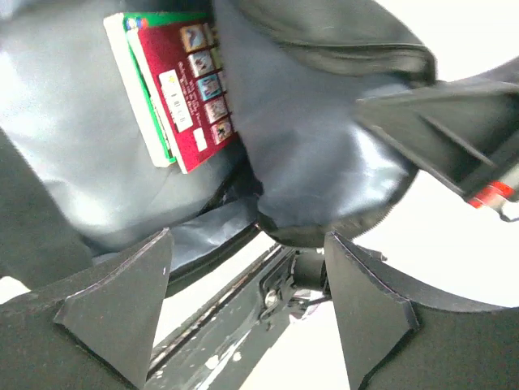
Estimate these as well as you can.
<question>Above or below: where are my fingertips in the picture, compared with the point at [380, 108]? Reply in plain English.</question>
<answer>The fingertips appear below the point at [380, 108] in the picture.</answer>
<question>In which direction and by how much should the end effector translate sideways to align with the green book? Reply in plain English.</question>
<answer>Just about 11.2 cm to the left.</answer>
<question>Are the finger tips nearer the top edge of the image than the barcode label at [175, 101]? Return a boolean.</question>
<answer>False.</answer>
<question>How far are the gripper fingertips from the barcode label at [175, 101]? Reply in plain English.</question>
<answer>The gap is 19.9 cm.</answer>
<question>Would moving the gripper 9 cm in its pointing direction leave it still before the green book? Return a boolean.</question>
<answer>true</answer>
